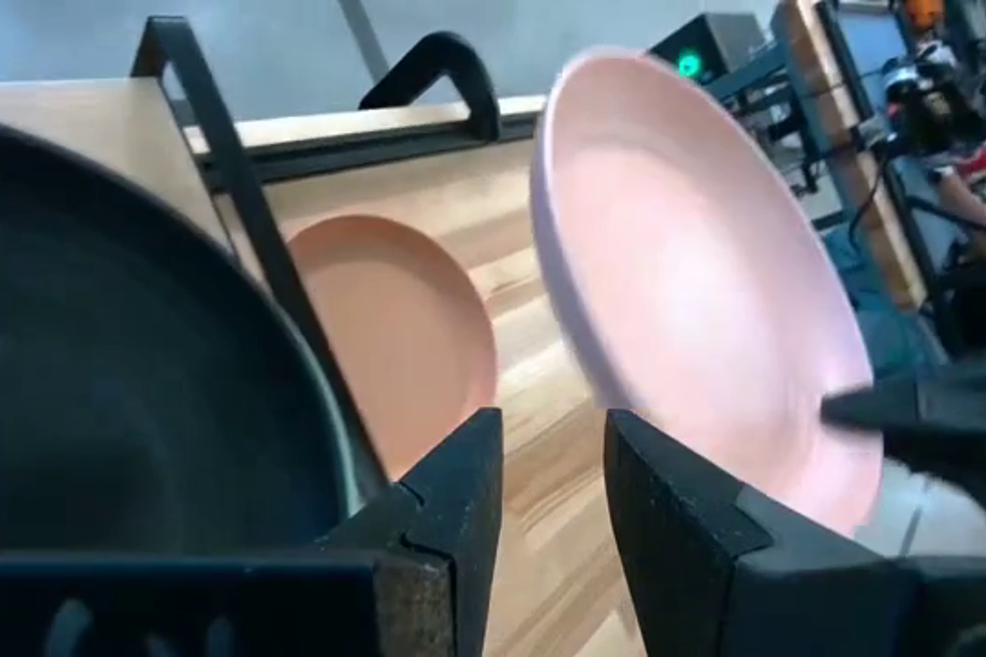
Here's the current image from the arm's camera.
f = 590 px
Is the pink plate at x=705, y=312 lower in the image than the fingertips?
no
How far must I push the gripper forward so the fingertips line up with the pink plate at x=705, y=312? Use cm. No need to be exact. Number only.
14
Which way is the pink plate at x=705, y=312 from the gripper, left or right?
right
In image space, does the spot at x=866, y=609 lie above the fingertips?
no
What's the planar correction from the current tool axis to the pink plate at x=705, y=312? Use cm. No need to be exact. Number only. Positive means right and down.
7, 2
